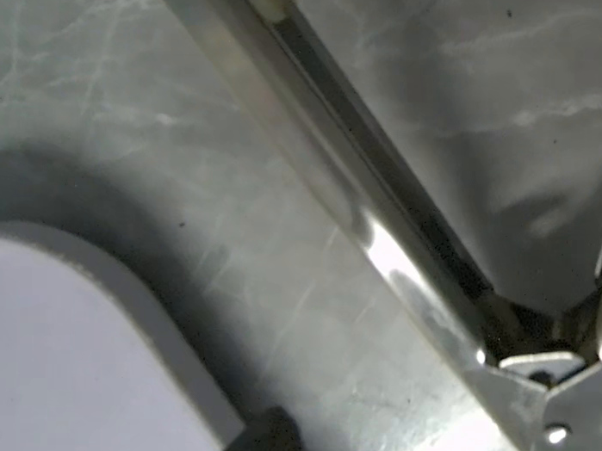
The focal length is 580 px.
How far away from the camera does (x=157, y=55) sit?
0.135 meters

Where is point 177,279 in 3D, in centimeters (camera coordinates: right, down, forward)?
(-2.5, 1.0, 15.6)

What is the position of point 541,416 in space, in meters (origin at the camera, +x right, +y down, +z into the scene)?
(0.043, 0.034, 0.107)

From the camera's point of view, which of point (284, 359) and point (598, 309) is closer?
point (598, 309)

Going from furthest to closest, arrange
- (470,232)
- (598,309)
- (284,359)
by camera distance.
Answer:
1. (284,359)
2. (470,232)
3. (598,309)

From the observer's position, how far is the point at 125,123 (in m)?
0.145

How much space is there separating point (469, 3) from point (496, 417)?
0.074m

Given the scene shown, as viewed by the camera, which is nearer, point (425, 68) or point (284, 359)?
point (425, 68)

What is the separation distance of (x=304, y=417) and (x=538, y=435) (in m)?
0.062

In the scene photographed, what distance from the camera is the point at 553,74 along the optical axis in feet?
0.330

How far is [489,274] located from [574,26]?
0.173 feet

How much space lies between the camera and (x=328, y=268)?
138 millimetres

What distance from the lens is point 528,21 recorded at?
0.325ft

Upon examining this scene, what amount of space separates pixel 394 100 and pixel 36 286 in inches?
3.80

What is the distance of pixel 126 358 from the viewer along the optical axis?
0.168 meters

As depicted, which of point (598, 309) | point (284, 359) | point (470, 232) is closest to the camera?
point (598, 309)

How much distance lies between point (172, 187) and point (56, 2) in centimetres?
4.2

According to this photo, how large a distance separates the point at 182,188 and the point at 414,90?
0.188 feet

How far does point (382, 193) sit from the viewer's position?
9.7cm

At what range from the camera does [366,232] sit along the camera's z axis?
0.098 meters

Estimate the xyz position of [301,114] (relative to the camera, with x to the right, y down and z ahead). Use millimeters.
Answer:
(0, -15, 90)

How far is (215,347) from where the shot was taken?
0.521 feet
